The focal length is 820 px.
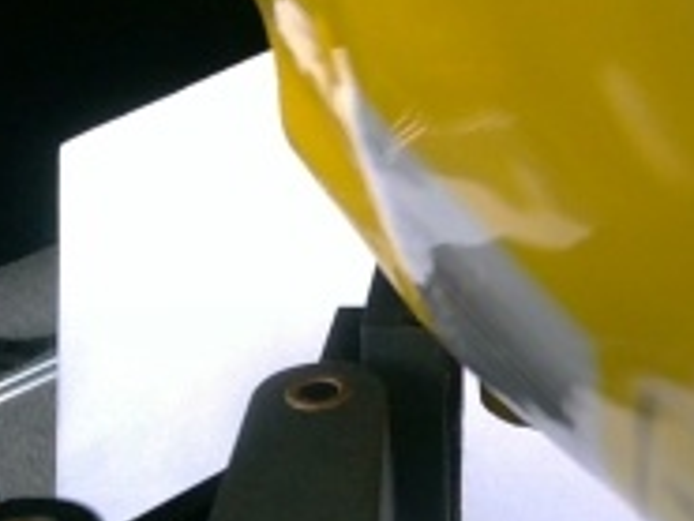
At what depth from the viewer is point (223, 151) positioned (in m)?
0.37

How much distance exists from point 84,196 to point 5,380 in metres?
1.01

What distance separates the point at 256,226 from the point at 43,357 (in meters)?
1.07

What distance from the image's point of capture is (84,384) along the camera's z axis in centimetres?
31.0

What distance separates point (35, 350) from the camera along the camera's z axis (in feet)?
4.34

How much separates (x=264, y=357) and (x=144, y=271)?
80 millimetres

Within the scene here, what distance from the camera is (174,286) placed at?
32.6cm

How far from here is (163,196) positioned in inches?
14.44

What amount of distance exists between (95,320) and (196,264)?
1.67 inches

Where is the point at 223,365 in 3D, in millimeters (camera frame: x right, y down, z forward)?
(-40, 35, 290)

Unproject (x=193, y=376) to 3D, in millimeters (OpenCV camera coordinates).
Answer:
(-51, 39, 292)

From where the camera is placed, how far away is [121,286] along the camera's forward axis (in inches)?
13.27

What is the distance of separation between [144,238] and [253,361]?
0.10 meters

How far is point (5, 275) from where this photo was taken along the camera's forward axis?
1.46 m

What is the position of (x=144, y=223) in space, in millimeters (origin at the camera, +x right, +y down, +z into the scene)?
(-83, -16, 359)

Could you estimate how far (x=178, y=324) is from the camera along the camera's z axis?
0.31 meters

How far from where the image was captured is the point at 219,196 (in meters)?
0.35
